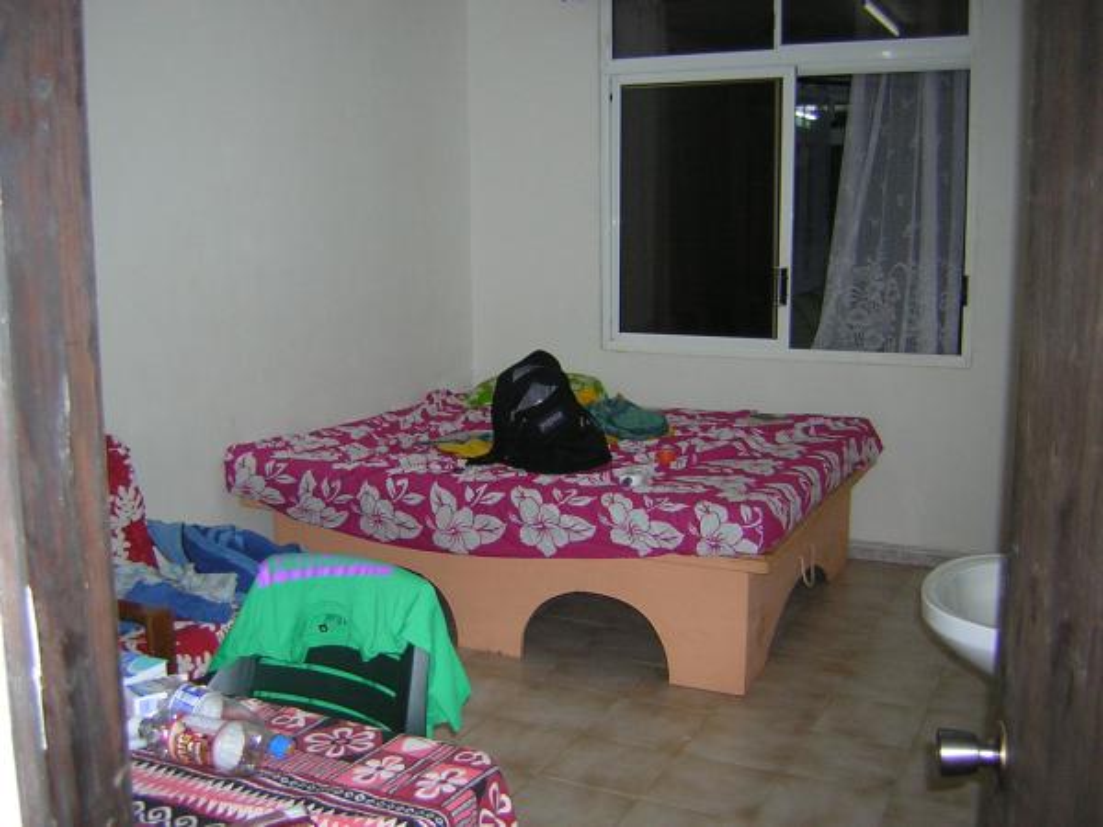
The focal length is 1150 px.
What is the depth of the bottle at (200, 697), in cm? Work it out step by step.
Edge pixels: (126, 698), (252, 709)
True span ≈ 19.2 cm
Span in pixels = √((252 − 126)² + (709 − 698)²) = 126 px
Depth = focal length × true span / span in pixels = 1150 × 19.2 / 126 = 175.2 cm
